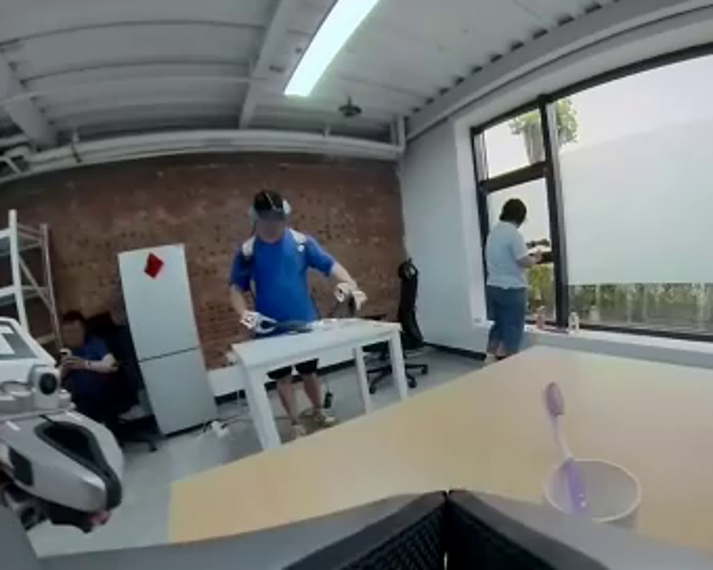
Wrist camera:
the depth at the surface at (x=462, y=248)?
3.12 m
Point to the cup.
(x=594, y=489)
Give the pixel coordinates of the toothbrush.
(x=556, y=413)
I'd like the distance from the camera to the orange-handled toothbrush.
I don't see any orange-handled toothbrush in this image.
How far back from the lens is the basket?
The camera can't see the basket from here.
